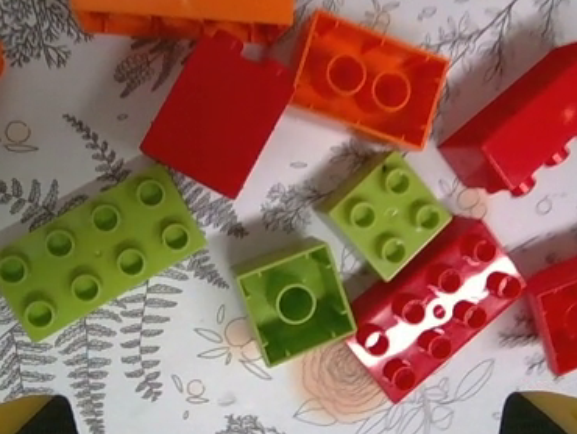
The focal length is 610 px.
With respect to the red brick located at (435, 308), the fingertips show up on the left side of the frame.
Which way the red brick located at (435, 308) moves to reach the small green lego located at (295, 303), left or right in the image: left.
